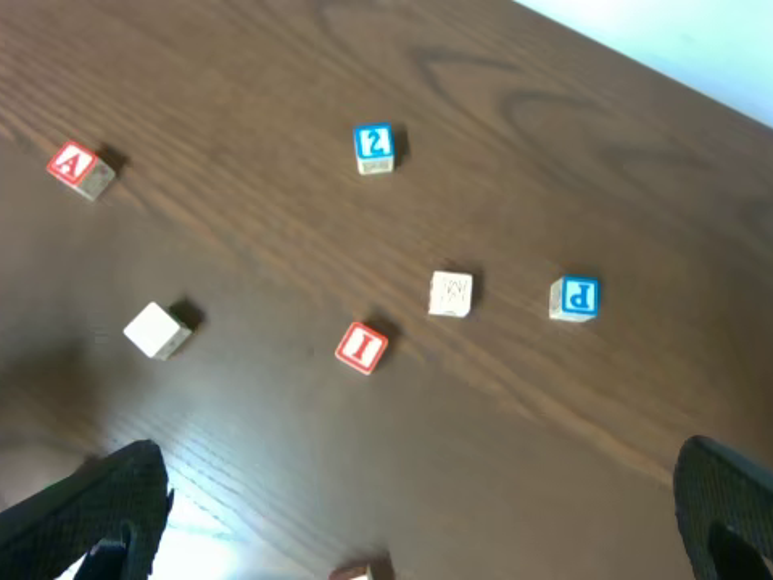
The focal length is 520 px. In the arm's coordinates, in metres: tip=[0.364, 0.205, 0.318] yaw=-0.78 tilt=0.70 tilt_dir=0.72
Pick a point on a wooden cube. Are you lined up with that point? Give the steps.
Wooden cube: at (79, 168)
Going straight down, the gripper lands at: (390, 442)
Offset right in the image: about -0.250 m
Offset up in the image: about 0.206 m
Image right, in the arm's axes = (cos(yaw), sin(yaw)) = (cos(-0.78), sin(-0.78)) = (0.711, -0.703)
Image up, in the arm's axes = (-sin(yaw), cos(yaw)) = (0.703, 0.711)
Move = offset right * image right + offset up * image up = -0.250 * (0.711, -0.703) + 0.206 * (0.703, 0.711) = (-0.033, 0.322) m
Target = tip + move = (0.364, 0.205) + (-0.033, 0.322) = (0.331, 0.527) m
Distance to move = sqrt((-0.033)^2 + 0.322^2) = 0.324 m
Lined up (within 0.02 m)? 0.324 >= 0.02, so no
